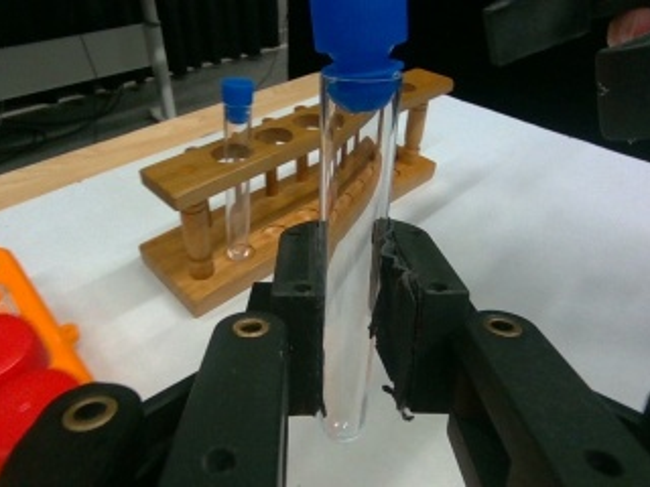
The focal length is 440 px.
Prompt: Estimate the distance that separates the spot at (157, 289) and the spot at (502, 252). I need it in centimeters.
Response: 23.5 cm or so.

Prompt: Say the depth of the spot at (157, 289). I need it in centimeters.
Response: I'd estimate 27.4 cm.

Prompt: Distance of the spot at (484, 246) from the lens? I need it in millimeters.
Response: Its depth is about 320 mm.

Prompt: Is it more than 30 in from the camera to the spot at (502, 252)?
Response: no

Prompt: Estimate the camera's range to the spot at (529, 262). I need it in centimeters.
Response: Roughly 30.9 cm.

